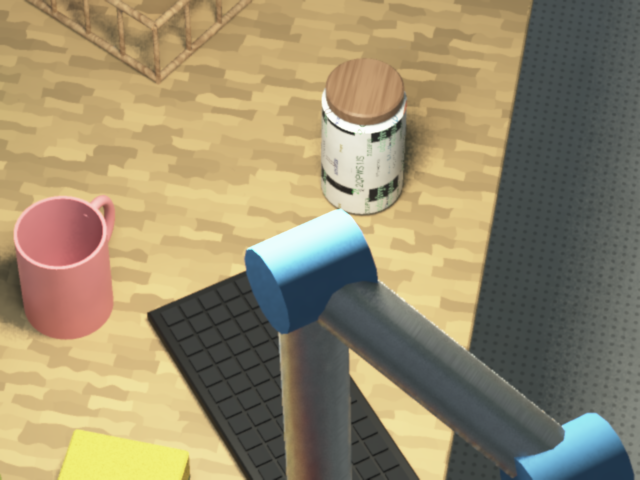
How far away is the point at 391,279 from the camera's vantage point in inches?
89.28

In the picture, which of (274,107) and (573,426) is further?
(274,107)

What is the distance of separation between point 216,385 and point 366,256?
57.2cm

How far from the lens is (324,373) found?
5.559 feet

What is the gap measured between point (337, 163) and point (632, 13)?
1166 mm

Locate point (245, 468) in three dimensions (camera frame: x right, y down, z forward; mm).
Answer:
(-65, 199, 2124)

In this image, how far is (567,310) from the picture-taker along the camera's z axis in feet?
9.905

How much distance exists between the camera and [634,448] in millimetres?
2896

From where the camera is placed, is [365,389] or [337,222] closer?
[337,222]

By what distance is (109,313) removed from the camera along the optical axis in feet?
7.333

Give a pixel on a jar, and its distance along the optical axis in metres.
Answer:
[363, 135], 2.216 metres

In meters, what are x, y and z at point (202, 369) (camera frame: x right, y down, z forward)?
(-0.105, 0.116, 2.185)

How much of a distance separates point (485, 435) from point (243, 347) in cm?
59.4

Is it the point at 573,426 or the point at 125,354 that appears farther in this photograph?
the point at 125,354

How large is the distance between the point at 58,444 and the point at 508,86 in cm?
59.4

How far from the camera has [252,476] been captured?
2.118m

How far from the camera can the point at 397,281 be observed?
7.436ft

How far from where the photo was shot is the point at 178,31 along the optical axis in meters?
2.456
